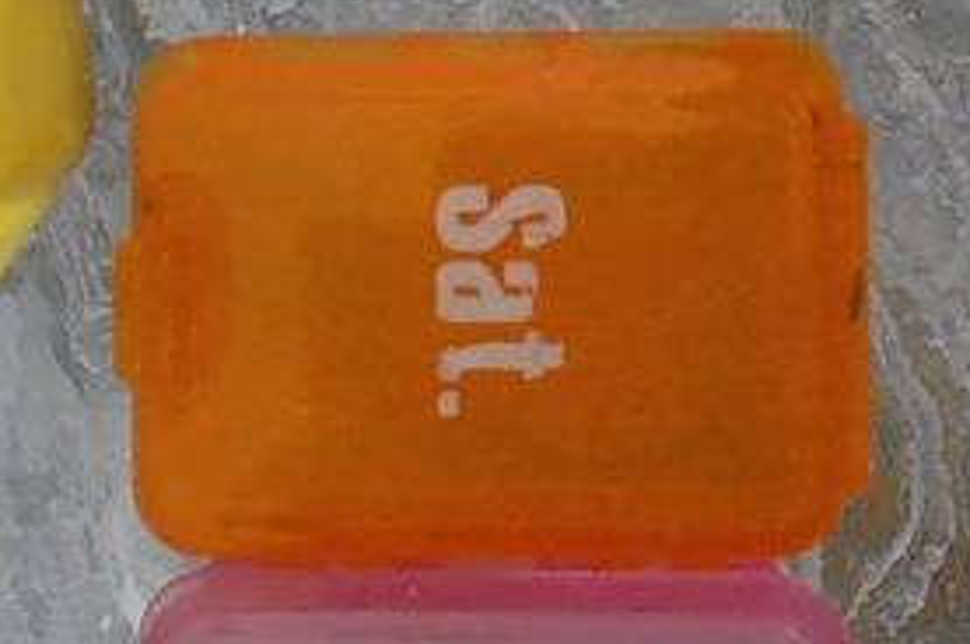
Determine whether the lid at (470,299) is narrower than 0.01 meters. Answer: no
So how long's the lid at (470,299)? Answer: around 0.040 meters
